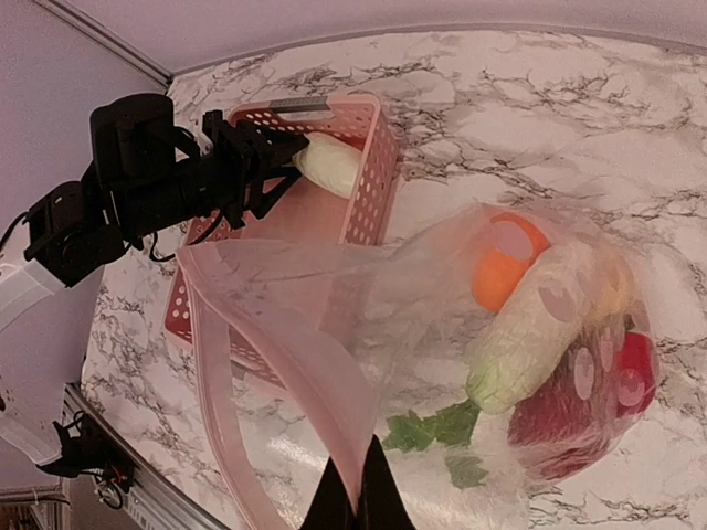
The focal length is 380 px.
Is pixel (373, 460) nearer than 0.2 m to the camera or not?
Yep
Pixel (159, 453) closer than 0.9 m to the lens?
Yep
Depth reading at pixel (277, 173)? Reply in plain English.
The distance from the camera to pixel (277, 173) is 0.420 m.
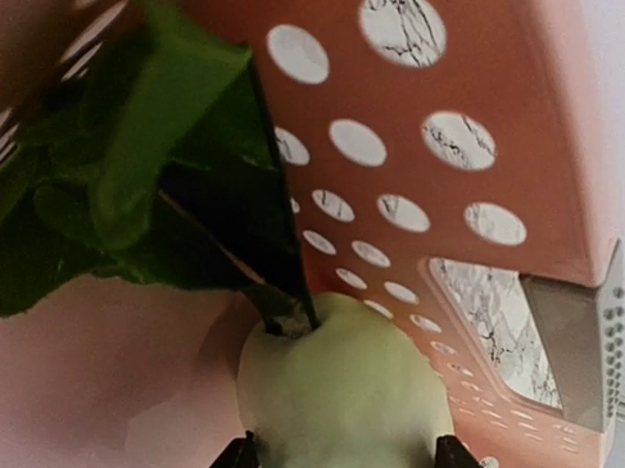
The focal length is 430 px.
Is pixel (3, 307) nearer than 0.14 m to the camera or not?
Yep
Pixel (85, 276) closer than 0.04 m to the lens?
Nope
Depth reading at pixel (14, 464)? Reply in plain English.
The distance from the camera to pixel (14, 464) is 0.076 m.
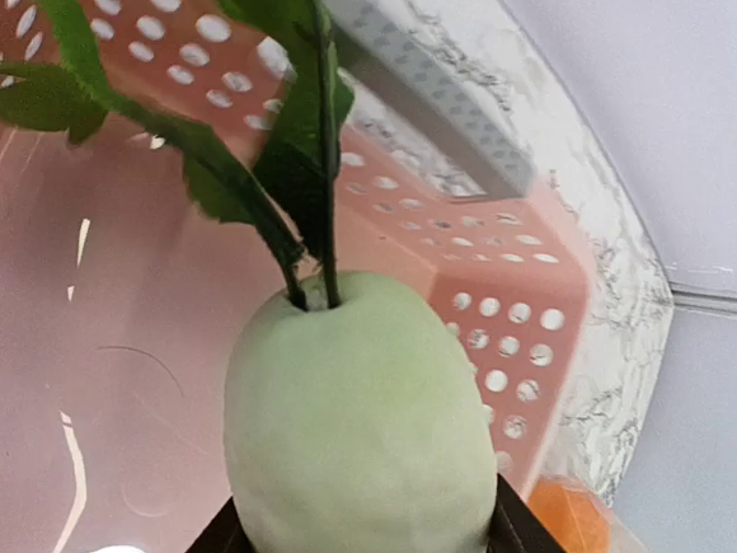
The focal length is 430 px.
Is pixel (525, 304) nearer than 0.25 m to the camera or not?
Yep
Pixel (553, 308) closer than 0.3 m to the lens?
Yep
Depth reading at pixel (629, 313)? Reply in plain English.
The distance from the camera to pixel (629, 313) is 0.412 m.
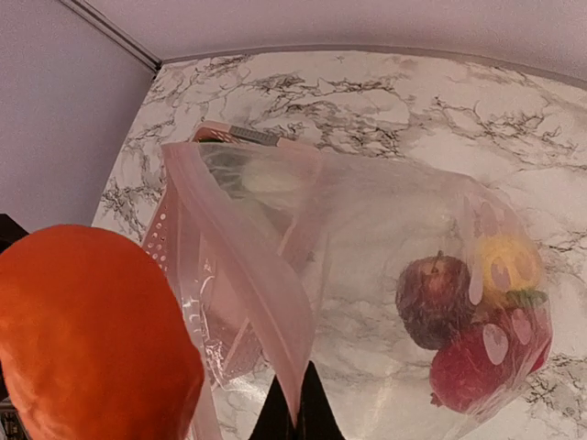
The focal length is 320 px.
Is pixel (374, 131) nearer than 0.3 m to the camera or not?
Nope
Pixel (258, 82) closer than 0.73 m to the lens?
Yep
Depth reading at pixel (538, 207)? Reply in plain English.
The distance from the camera to pixel (538, 207) is 0.273 m.
